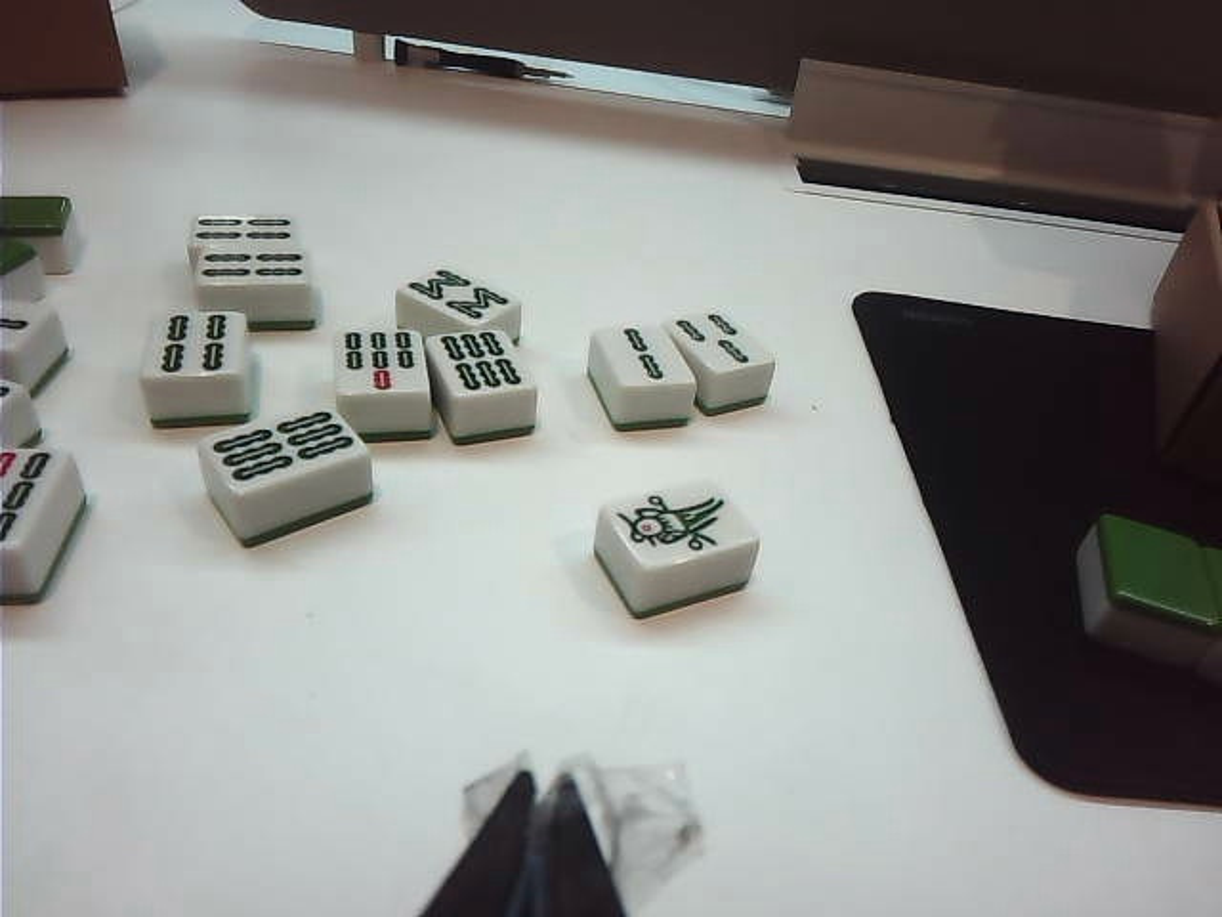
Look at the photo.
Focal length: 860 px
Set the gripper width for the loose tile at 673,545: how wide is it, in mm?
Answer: 50
